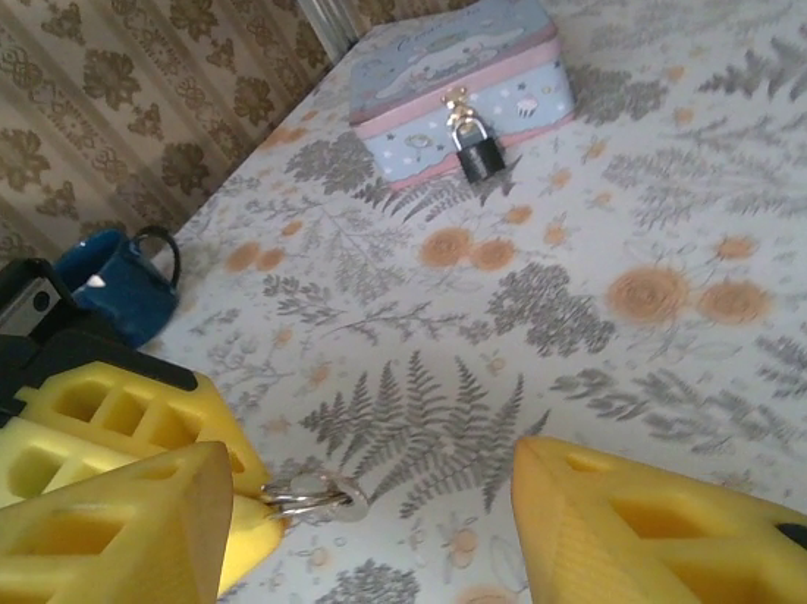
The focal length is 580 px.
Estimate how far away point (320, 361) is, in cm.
40.4
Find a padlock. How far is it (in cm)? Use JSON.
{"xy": [480, 160], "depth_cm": 45.2}
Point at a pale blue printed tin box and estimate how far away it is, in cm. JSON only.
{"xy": [496, 47], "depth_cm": 44.5}
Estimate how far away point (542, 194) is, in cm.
41.8
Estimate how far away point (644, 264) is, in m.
0.335
